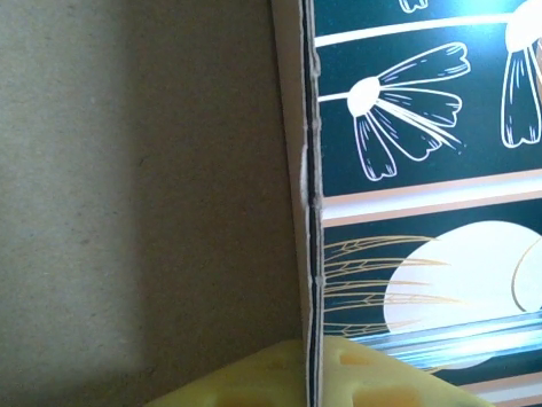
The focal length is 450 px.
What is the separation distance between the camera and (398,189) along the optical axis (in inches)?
20.09

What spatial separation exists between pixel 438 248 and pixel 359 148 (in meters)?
0.189

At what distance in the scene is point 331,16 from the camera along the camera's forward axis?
1.308 feet

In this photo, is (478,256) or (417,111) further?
(478,256)

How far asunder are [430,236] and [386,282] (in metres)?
0.088

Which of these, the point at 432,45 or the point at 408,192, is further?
the point at 408,192

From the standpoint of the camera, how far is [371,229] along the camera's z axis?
54.2cm

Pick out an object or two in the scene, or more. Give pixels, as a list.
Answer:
- cardboard panel [107, 146]

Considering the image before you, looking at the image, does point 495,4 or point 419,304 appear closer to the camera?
point 495,4

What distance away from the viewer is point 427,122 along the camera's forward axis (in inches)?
18.25

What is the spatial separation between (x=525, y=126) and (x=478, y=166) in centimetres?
6.5

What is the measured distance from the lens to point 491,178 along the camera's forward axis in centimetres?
51.0

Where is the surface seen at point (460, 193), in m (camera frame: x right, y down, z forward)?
(0.223, -0.012, 0.519)

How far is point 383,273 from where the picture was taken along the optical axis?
58.5 cm

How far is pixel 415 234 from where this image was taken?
1.806ft

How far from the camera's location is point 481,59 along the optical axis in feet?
1.403

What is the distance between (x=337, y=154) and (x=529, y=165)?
0.231m

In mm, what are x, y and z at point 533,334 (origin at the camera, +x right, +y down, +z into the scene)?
(392, 196, 651)
